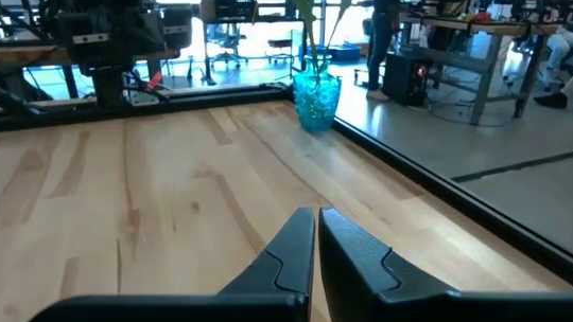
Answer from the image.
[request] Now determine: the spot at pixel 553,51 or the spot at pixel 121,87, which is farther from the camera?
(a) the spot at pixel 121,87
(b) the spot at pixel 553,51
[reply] b
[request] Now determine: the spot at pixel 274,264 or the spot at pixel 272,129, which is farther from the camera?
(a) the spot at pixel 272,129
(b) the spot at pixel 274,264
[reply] a
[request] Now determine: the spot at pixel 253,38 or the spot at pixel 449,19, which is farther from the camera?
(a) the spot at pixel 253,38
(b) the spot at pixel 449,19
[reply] a
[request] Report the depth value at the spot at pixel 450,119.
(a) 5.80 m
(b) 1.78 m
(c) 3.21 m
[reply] c
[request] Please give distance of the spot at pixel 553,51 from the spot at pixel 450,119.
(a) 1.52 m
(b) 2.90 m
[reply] a
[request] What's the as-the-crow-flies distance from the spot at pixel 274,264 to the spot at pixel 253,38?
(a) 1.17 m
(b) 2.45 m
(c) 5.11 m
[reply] c
